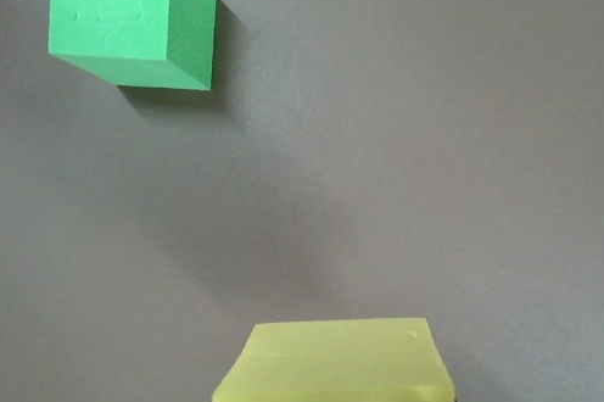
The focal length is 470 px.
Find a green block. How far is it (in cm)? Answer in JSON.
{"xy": [133, 6], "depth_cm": 23.4}
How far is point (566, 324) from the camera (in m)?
0.300
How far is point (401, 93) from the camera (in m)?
0.293
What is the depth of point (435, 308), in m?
0.301
